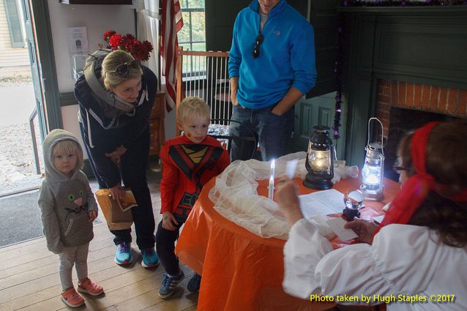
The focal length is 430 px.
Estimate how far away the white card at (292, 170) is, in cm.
196.4
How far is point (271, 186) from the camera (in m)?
1.666
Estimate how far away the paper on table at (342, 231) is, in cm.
146.1
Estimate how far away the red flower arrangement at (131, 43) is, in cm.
335.5
